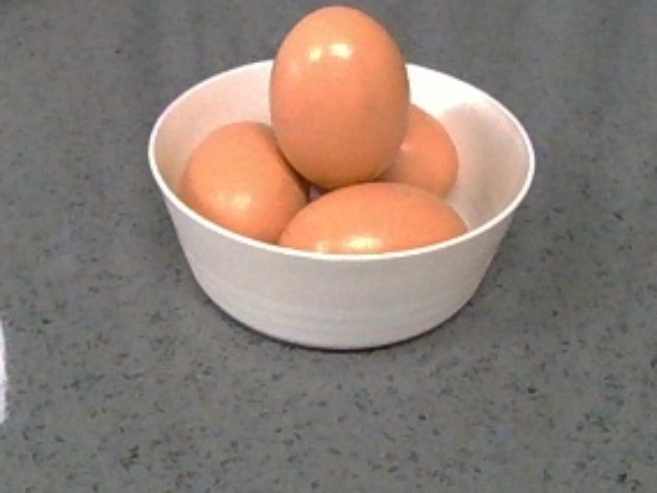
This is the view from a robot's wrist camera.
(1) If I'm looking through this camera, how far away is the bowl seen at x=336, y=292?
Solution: Depth: 24.9 centimetres.
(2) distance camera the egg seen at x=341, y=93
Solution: It's 26.0 centimetres away.
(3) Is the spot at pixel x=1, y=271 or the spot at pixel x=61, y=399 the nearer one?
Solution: The spot at pixel x=61, y=399 is the nearer one.
